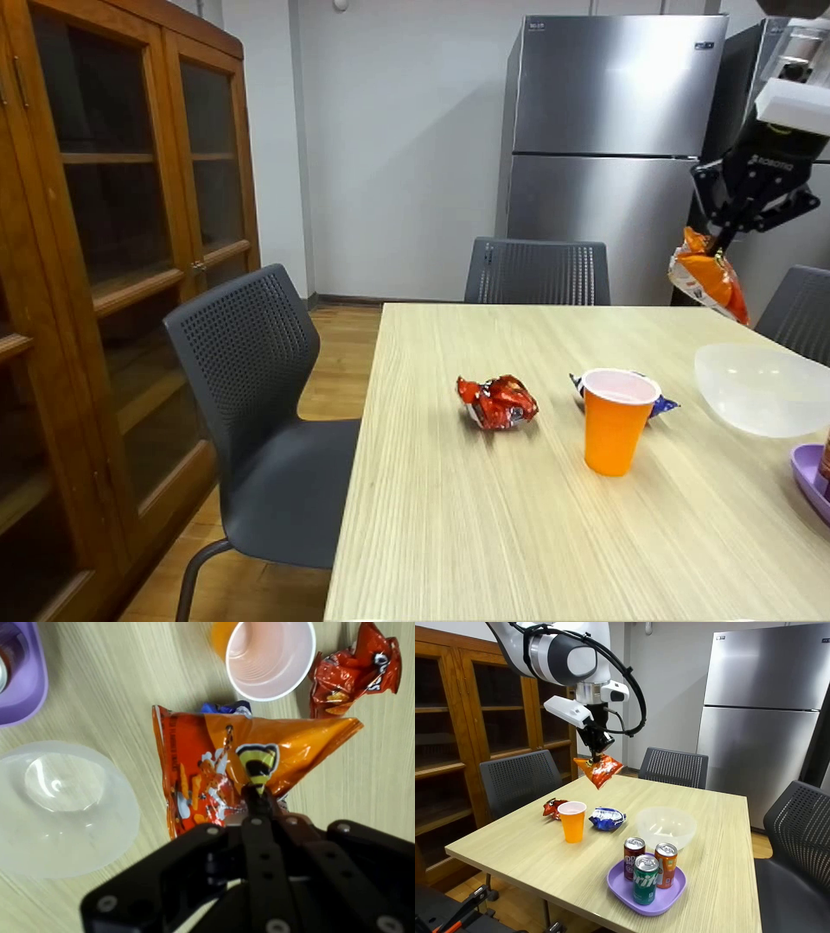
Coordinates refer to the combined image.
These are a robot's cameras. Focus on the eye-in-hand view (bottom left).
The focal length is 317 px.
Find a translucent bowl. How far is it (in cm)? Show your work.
Position in the image: (53, 847)
Edge pixels: (22, 746), (71, 876)
Size in the image = sqrt((71 - 22)^2 + (876 - 746)^2) = 139 px
Actual size ≈ 19.0 cm
Distance = focal length * actual size / size in the image = 317 * 19.0 / 139 = 43.3 cm
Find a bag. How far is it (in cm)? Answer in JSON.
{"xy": [196, 764], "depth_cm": 17.6}
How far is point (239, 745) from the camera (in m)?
0.165
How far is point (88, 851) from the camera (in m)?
0.451
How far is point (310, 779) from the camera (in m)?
0.563
